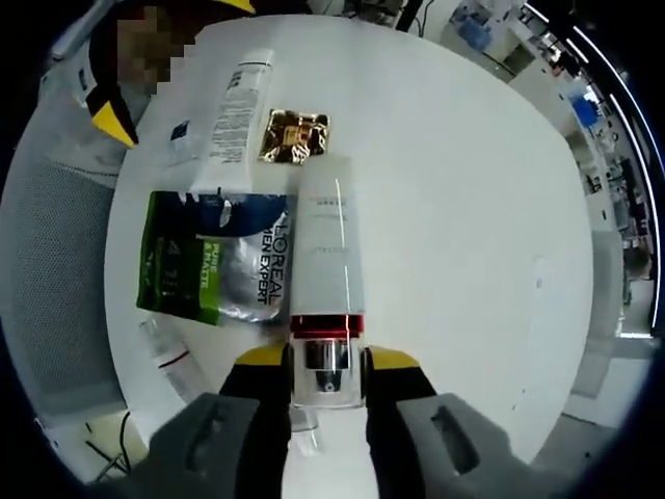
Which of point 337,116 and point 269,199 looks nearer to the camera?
point 269,199

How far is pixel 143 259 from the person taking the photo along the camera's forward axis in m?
0.153

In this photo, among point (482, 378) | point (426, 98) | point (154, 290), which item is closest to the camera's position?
point (154, 290)

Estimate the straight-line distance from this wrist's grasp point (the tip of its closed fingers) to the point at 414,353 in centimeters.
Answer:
10.2

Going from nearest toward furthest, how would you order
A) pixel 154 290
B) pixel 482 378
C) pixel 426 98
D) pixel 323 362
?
pixel 323 362
pixel 154 290
pixel 482 378
pixel 426 98

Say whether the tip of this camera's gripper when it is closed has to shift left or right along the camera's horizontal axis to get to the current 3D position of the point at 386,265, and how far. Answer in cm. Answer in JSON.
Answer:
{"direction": "right", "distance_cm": 3.8}

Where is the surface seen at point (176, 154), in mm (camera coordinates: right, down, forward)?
(-160, -98, 169)

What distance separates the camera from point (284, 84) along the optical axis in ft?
0.642

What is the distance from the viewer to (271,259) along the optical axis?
0.565ft

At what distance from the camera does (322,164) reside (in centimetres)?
15.3

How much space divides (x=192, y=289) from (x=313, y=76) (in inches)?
10.41

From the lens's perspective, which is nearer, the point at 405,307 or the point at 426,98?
the point at 405,307

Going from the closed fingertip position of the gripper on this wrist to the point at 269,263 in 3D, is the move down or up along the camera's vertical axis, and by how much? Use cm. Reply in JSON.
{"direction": "up", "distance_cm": 4.4}

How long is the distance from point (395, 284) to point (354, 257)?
0.274 ft

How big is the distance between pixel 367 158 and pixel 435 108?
0.484 feet

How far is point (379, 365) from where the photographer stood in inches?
3.18

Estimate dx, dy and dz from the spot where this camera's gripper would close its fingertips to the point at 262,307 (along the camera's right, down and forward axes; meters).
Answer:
(-0.066, -0.009, 0.039)

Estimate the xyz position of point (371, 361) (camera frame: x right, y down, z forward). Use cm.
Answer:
(1.8, 4.9, 8.6)

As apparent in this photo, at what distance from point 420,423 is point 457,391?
22.8 centimetres

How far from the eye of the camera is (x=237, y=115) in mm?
161

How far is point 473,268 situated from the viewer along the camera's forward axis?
0.204m

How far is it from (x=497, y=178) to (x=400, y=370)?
293 mm

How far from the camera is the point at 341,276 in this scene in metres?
0.116

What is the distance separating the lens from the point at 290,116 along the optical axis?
191 mm

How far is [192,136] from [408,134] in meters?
0.235

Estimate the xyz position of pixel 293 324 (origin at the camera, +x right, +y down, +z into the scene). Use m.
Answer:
(-0.019, 0.039, 0.109)
